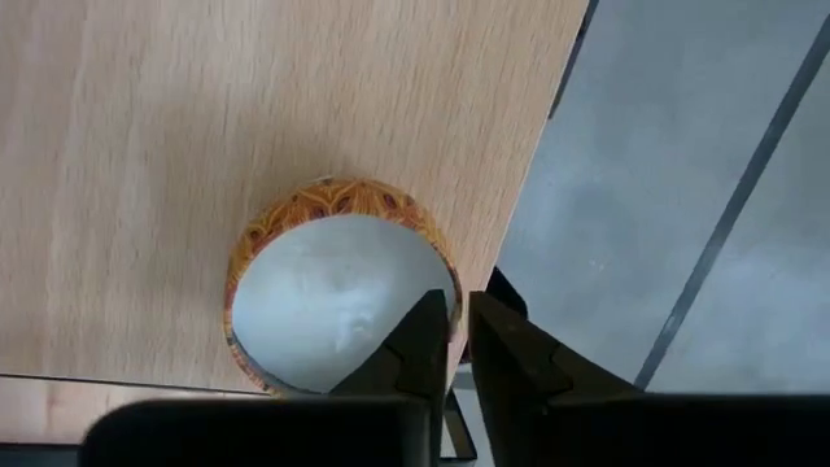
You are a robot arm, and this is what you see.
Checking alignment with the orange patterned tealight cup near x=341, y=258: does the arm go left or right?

Left, no doubt.

